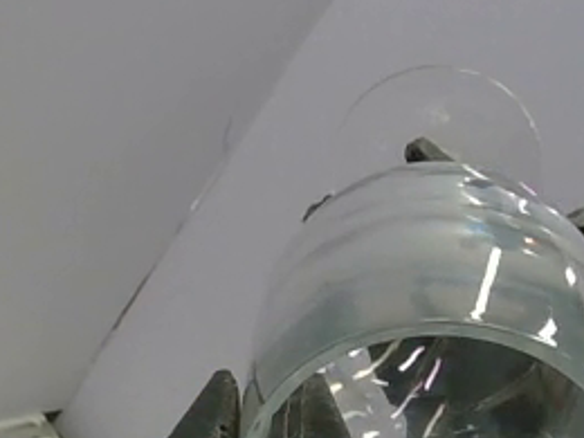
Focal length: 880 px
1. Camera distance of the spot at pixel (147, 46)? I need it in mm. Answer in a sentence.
The camera is separated from the spot at pixel (147, 46) by 776 mm.
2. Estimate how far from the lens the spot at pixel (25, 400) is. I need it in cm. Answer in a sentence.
The z-distance from the camera to the spot at pixel (25, 400) is 100.8 cm.
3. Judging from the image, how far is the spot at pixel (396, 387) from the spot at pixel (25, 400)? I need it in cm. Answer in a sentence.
As the crow flies, the spot at pixel (396, 387) to the spot at pixel (25, 400) is 91.4 cm.
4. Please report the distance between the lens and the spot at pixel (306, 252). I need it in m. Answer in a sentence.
The distance from the camera to the spot at pixel (306, 252) is 0.163 m.
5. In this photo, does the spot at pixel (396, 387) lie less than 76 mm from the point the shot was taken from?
No
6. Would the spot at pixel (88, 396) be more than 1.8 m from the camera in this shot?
No
